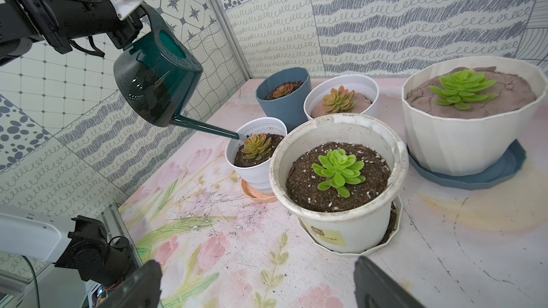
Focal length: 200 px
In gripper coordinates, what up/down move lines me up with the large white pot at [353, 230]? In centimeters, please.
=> down: 9.7 centimeters
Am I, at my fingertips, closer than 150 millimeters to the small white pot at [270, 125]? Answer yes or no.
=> no
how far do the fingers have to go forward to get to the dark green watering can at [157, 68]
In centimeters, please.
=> 34.4 centimeters
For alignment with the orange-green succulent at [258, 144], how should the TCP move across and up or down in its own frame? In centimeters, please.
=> right: 0.4 centimeters and down: 7.6 centimeters
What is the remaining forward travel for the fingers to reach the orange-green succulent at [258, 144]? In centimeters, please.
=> 30.0 centimeters
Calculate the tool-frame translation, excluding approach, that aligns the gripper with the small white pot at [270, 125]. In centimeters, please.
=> right: 3.1 centimeters and down: 5.9 centimeters
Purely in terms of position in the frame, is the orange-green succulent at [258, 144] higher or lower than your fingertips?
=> higher
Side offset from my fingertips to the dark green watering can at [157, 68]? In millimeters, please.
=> left: 186 millimeters
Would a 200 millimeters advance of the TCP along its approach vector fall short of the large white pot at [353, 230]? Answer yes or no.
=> no
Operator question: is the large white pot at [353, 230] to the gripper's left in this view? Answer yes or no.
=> no
